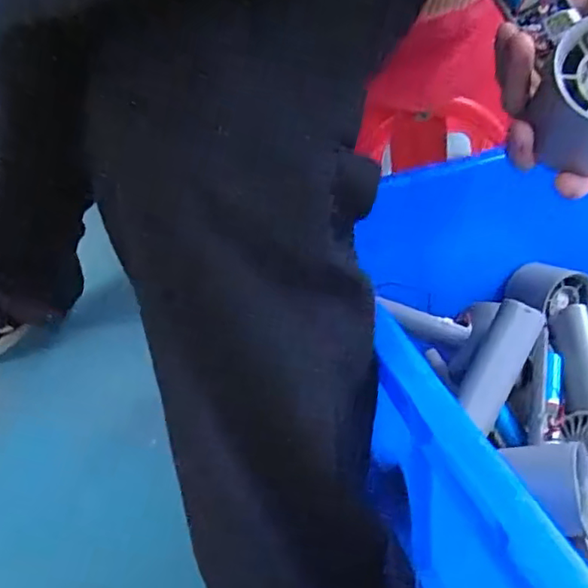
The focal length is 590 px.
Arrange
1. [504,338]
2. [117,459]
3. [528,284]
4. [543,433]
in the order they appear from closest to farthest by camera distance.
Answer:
[543,433] < [504,338] < [528,284] < [117,459]

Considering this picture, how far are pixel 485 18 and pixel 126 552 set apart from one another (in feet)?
2.308

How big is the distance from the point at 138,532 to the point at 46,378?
233 millimetres

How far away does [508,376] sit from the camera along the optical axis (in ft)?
1.334

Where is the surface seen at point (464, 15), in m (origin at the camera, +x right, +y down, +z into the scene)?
(0.155, -0.246, 0.559)

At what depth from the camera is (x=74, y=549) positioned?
713 mm

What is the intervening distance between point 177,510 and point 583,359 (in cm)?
53.6

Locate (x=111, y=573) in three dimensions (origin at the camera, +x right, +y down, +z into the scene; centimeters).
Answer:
(-22.4, 34.3, 70.8)

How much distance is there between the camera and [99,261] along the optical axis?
33.25 inches

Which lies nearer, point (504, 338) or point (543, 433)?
point (543, 433)

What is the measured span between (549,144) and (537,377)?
16.9 centimetres

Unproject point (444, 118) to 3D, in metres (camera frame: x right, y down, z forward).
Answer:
(0.148, -0.168, 0.596)

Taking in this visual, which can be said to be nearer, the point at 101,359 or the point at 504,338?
the point at 504,338

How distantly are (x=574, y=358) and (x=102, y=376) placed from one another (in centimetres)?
60.6

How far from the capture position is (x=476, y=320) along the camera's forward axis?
1.423ft

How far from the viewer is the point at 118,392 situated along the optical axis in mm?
808

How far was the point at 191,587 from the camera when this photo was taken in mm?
707

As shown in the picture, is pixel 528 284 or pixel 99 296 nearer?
pixel 528 284

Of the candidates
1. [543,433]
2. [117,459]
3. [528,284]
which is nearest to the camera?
[543,433]

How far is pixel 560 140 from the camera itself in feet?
1.000

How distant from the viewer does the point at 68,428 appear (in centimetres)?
77.8

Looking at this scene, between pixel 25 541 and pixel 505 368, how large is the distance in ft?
1.984

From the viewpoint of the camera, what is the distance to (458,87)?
1.913 feet
